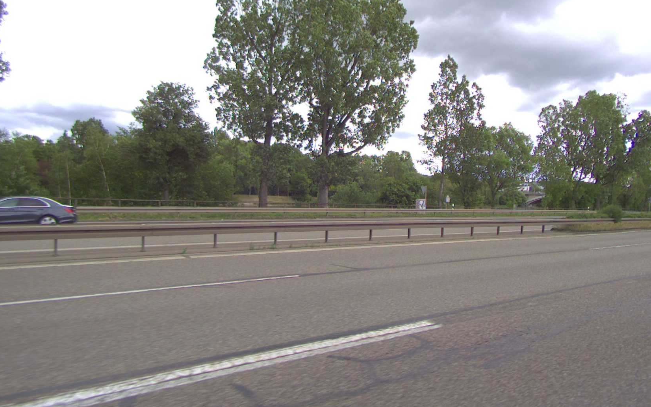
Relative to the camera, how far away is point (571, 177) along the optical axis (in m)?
72.5

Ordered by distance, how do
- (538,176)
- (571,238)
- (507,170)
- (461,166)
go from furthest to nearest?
(538,176) → (507,170) → (461,166) → (571,238)

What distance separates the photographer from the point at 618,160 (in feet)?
252

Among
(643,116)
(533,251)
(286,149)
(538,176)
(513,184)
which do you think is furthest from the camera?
(643,116)

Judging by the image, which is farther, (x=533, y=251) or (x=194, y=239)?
(x=194, y=239)

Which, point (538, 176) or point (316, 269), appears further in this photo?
point (538, 176)

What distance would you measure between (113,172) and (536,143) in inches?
2545

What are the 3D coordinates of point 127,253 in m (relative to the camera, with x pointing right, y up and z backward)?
(-4.98, -1.19, -9.67)

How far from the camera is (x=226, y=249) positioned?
35.6 feet

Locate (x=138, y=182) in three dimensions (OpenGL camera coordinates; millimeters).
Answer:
(-17002, 1850, -35017)

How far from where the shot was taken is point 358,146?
40933 mm

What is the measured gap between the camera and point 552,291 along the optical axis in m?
6.48

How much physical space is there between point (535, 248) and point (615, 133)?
72.7 metres

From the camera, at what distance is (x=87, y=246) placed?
1061cm

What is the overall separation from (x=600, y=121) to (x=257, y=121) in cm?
6207

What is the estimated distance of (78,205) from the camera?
1701 cm

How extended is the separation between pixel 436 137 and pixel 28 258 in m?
54.9

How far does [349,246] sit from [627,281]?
681cm

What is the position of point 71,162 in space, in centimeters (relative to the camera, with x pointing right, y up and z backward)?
(-2226, 343, -3382)

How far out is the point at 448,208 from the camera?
136 feet

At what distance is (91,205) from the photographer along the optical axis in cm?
1731

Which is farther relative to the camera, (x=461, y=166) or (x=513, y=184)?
(x=513, y=184)

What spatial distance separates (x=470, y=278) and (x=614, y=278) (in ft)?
10.0
